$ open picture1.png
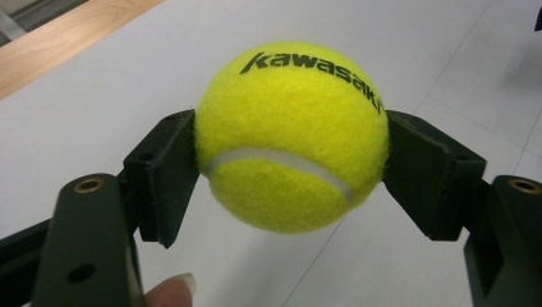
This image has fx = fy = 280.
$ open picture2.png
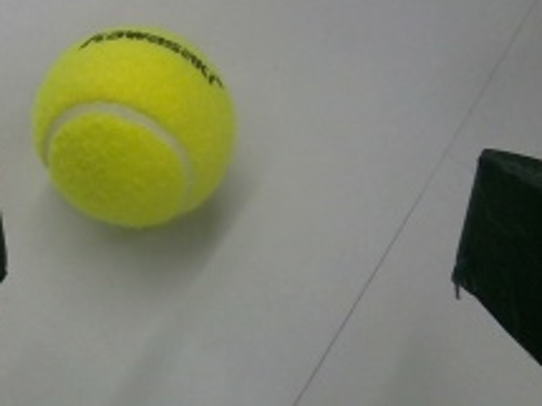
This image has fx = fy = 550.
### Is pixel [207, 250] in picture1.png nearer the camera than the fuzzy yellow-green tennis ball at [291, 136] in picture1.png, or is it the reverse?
The fuzzy yellow-green tennis ball at [291, 136] in picture1.png is closer to the camera.

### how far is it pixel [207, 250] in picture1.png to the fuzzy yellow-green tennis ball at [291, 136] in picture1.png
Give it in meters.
Just about 0.142 meters.

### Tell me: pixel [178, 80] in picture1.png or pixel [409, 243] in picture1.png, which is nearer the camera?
Pixel [409, 243] in picture1.png is in front.

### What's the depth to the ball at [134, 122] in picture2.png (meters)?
Roughly 0.152 meters.

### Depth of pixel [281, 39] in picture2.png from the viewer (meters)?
0.262 meters.

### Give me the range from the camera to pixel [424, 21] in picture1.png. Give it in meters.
It's 0.323 meters away.

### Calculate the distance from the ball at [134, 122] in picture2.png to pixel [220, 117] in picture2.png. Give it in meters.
Close to 0.030 meters.

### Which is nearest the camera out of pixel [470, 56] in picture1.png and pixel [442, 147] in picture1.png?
pixel [442, 147] in picture1.png

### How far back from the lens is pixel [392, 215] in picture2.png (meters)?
Somewhere near 0.226 meters.

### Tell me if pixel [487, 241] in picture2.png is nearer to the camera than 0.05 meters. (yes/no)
No.

